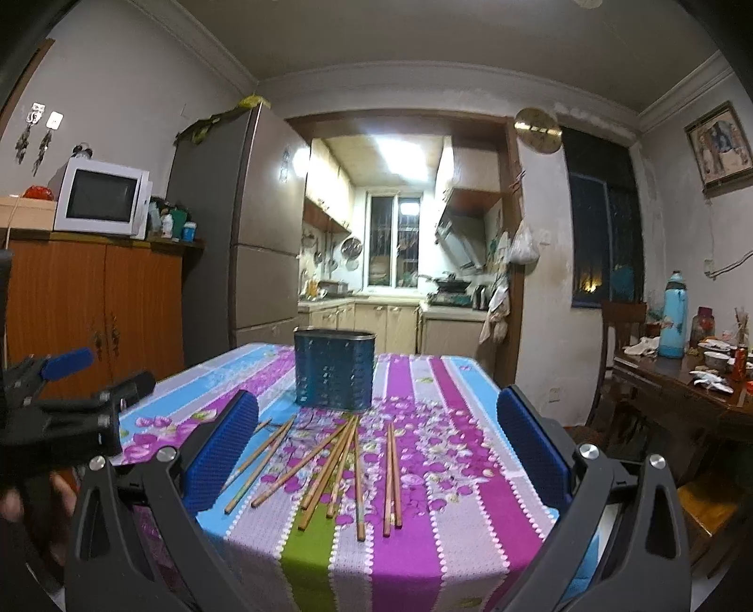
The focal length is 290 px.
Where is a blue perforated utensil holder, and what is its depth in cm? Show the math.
Position in the image: (333, 360)
Endpoints: (295, 367), (372, 371)
Size in pixels = √((372 − 295)² + (371 − 367)²) = 77 px
Actual size ≈ 14.0 cm
Distance from the camera = focal length × actual size / size in pixels = 290 × 14.0 / 77 = 52.7 cm
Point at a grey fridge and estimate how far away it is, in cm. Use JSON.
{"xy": [239, 185], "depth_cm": 103.1}
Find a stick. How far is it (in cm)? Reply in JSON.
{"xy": [315, 451], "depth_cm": 35.4}
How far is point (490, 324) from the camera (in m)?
1.703
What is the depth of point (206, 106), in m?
1.237
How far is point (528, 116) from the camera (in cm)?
140.1
